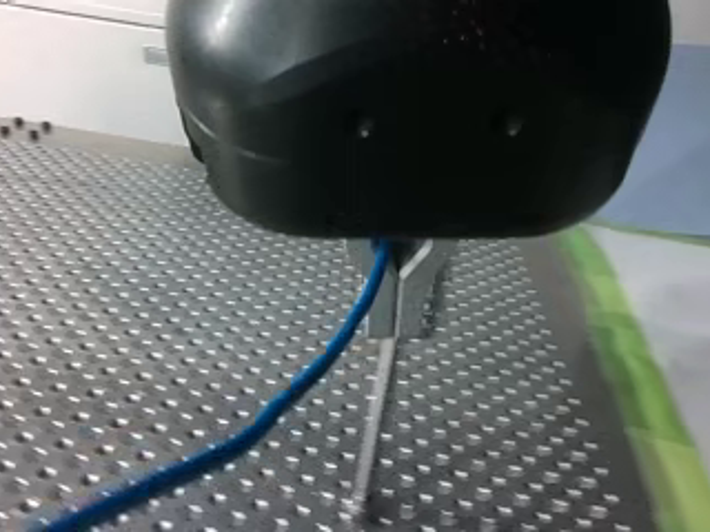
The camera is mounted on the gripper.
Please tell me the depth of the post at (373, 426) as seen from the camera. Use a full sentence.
Along the camera's viewing axis, the post at (373, 426) is 300 mm out.
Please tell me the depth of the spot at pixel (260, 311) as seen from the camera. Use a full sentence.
Along the camera's viewing axis, the spot at pixel (260, 311) is 465 mm out.
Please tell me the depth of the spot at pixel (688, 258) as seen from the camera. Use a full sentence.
Along the camera's viewing axis, the spot at pixel (688, 258) is 681 mm out.
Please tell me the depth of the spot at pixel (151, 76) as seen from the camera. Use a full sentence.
Along the camera's viewing axis, the spot at pixel (151, 76) is 1160 mm out.
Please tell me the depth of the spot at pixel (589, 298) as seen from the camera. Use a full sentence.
Along the camera's viewing axis, the spot at pixel (589, 298) is 560 mm out.
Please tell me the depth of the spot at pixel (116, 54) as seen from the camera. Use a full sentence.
Along the camera's viewing axis, the spot at pixel (116, 54) is 1145 mm out.
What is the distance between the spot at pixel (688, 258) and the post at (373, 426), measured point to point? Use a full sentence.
The distance of the spot at pixel (688, 258) from the post at (373, 426) is about 506 mm.
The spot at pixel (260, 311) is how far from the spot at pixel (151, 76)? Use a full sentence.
The spot at pixel (260, 311) lies at a distance from the spot at pixel (151, 76) of about 830 mm.
